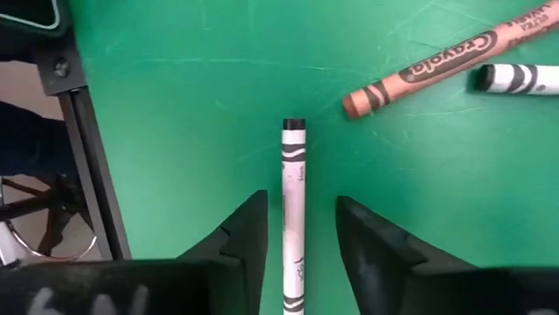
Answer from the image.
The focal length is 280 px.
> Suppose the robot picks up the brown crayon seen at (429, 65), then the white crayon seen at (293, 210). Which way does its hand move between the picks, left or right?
left
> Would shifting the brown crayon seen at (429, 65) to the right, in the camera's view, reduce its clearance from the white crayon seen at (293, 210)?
no
